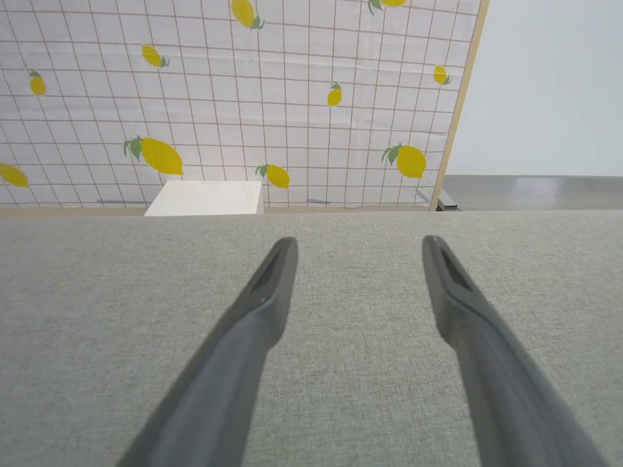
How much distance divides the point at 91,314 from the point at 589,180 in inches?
60.51

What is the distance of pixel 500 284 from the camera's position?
235mm

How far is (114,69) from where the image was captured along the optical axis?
669 millimetres

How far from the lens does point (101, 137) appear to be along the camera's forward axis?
0.752 meters

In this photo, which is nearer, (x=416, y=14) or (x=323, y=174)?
(x=416, y=14)

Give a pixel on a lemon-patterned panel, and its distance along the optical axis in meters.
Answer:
(188,95), 0.704 meters

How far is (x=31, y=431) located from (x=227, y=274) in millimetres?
128

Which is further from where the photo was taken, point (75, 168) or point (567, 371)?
point (75, 168)

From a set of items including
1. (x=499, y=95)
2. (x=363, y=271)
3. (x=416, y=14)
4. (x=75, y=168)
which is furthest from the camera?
(x=499, y=95)

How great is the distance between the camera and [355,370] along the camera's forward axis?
0.180 m

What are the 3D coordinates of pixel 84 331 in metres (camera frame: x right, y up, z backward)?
(-0.135, -0.058, -0.206)

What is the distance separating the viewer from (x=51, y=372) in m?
0.184

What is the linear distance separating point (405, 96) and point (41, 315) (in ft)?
2.384

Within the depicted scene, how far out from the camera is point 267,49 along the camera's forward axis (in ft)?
2.150

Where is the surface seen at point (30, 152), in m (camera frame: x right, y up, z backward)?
(-0.626, 0.181, -0.767)

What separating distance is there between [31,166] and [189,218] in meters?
0.714

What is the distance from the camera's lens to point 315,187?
84.9 cm

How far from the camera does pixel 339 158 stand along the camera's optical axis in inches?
31.59
